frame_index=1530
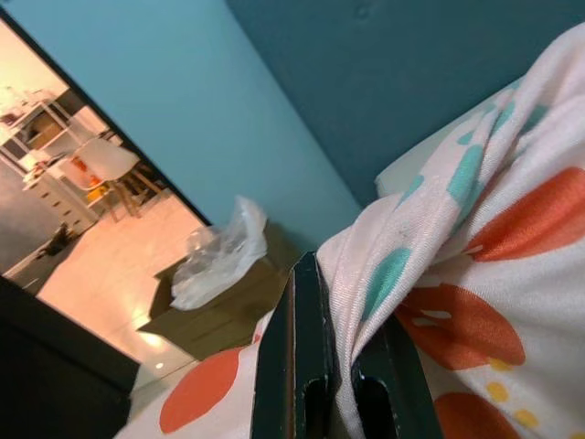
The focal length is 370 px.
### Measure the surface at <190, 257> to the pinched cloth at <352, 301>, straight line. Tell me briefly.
980 mm

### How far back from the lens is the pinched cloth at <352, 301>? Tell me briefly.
76 mm or so.

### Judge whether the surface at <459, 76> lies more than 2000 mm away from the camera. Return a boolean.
false

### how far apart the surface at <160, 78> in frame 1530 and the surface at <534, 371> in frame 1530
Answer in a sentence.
It comes to 933 mm.

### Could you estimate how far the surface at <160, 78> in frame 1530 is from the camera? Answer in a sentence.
It's roughly 865 mm from the lens.

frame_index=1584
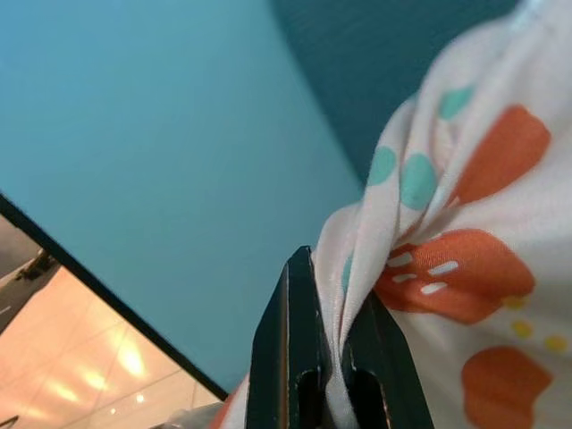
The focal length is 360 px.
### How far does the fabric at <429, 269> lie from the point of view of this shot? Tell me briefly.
Maybe 92 mm.

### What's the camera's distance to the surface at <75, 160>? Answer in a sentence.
The camera is 417 mm from the surface at <75, 160>.

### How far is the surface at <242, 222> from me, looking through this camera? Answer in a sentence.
It's roughly 465 mm from the lens.

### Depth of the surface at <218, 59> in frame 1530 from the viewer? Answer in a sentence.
It's roughly 861 mm from the lens.

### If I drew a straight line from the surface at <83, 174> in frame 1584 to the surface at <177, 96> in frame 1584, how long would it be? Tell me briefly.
147 mm or so.

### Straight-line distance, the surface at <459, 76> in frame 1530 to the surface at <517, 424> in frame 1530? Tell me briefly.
Best guess: 925 mm.

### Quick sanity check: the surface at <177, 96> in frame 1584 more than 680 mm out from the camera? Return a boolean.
false

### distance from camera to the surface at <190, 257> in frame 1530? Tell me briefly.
About 1007 mm from the camera.

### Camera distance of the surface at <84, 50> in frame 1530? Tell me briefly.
839 mm or so.

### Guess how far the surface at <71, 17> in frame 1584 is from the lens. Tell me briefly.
362 mm from the camera.

